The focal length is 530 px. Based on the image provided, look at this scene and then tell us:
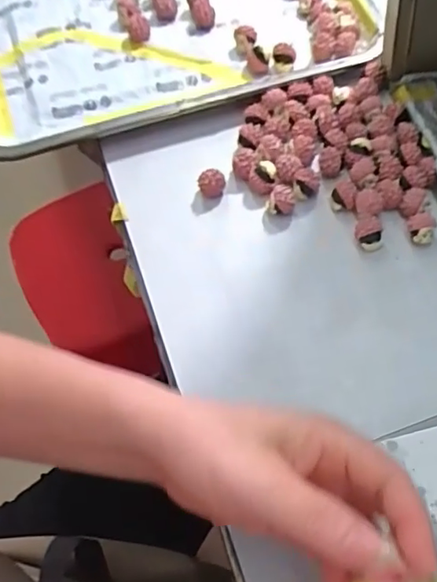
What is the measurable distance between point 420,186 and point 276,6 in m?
0.27

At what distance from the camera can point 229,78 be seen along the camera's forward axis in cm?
50.8

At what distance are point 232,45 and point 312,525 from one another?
44.8 cm

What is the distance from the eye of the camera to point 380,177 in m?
0.40

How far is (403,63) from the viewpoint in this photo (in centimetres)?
43.9

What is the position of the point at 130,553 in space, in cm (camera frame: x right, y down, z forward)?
(-8.0, 24.7, 47.9)

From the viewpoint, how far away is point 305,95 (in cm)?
45.2

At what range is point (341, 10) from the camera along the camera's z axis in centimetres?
51.1

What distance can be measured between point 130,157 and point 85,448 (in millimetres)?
259

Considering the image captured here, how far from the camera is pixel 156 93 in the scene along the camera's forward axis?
515 mm

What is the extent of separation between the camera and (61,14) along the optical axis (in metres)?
0.61

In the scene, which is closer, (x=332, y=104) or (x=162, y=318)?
(x=162, y=318)

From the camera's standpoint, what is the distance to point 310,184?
0.40 m

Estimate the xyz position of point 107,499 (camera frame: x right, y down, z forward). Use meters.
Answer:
(-0.113, 0.224, 0.556)

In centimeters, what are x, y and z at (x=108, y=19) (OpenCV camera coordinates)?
(-8.9, -23.9, 57.6)

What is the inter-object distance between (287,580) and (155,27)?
0.50m

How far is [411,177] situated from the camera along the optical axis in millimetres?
385

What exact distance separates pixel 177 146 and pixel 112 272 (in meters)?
0.42

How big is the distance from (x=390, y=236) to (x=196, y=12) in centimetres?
29.9
